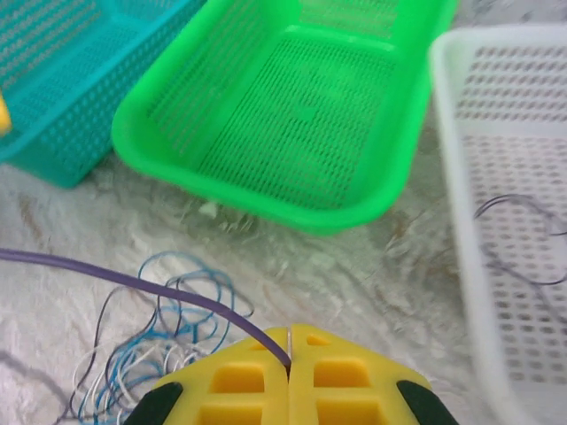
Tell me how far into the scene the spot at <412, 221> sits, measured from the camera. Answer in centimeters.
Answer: 35.0 centimeters
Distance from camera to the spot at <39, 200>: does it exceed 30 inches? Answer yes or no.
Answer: no
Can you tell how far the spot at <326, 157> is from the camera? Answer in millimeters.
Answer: 390 millimeters
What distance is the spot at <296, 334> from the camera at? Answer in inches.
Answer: 3.3 inches
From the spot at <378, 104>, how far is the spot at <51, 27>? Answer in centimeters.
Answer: 47.3 centimeters
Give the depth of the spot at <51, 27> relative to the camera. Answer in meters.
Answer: 0.491 meters
